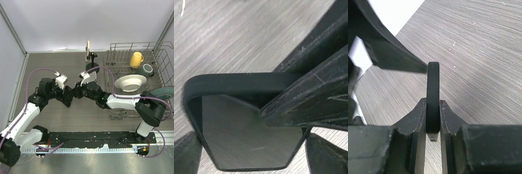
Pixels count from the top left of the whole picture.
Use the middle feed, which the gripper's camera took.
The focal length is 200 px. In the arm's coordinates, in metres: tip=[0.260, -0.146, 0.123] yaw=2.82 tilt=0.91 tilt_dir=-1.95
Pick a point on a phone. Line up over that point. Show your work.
Phone: pixel (242, 136)
Going straight down, the gripper lands at: (253, 136)
Error right in the picture ≈ -0.008 m
Error up in the picture ≈ 0.002 m
Picture right, in the arm's axes = (cos(yaw), sin(yaw)) = (cos(2.82), sin(2.82)) = (-0.949, 0.316)
Picture up, in the arm's axes = (-sin(yaw), cos(yaw)) = (-0.316, -0.949)
Move = error right * picture right + error up * picture up = -0.008 * (-0.949, 0.316) + 0.002 * (-0.316, -0.949) = (0.007, -0.004) m
Target = tip + move = (0.260, -0.146) + (0.007, -0.004) = (0.267, -0.150) m
Length of the move = sqrt(0.007^2 + (-0.004)^2) = 0.008 m
Lined up before moving (within 0.02 m)? 0.008 < 0.02, so yes
